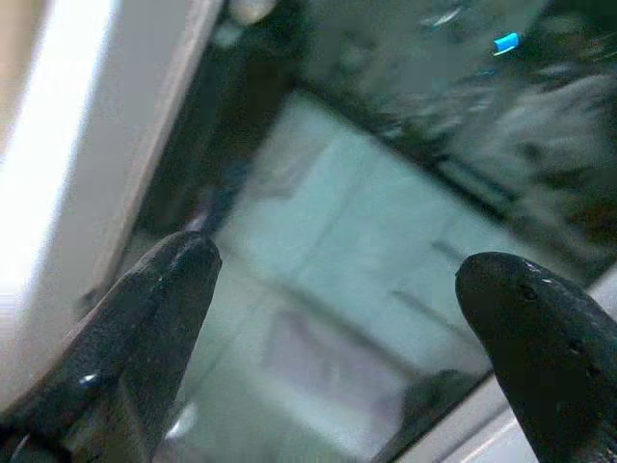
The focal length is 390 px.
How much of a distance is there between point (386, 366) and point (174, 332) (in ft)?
2.496

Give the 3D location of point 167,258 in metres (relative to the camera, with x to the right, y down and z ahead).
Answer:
(-0.028, 0.006, 0.078)

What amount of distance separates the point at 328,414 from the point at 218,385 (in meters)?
0.250

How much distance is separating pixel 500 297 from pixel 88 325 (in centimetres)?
7.8

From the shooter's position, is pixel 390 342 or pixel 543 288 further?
pixel 390 342

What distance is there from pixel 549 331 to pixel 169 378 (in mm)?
70

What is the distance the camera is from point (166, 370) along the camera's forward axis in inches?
2.83

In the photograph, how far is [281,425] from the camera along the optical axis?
83.9 cm

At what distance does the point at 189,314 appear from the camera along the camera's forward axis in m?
0.082

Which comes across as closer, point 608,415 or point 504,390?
point 608,415

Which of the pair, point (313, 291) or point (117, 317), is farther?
point (313, 291)

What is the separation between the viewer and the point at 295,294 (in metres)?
0.775

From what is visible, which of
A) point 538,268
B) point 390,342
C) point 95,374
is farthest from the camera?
point 390,342

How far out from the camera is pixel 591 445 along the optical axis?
2.45 inches

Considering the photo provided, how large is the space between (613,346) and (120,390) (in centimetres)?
7.7

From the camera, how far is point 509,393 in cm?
8.4

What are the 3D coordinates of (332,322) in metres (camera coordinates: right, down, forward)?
(0.049, 0.189, 0.774)

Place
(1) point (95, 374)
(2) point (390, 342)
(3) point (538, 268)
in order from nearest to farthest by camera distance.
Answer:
(1) point (95, 374), (3) point (538, 268), (2) point (390, 342)

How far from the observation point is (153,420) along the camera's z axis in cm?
6.9

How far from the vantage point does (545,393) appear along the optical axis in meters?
0.072

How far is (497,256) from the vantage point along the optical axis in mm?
88

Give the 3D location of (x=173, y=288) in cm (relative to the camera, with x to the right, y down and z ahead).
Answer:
(-2.5, 1.1, 7.3)
